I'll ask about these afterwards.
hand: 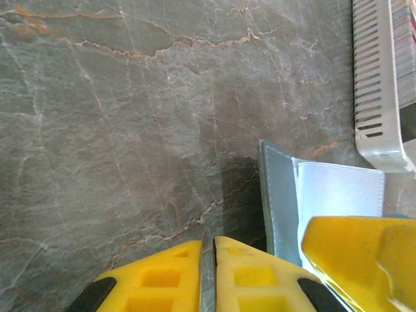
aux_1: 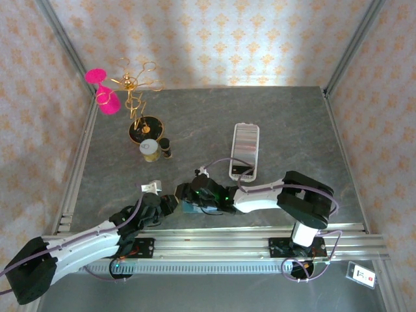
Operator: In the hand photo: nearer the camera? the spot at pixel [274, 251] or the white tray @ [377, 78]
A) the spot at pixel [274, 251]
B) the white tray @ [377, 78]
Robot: A
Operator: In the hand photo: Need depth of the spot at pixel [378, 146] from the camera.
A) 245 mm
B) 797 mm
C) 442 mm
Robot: A
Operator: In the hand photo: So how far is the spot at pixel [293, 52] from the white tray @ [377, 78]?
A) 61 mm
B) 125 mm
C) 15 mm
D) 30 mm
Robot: B
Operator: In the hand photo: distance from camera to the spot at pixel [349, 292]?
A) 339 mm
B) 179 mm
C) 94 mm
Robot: C
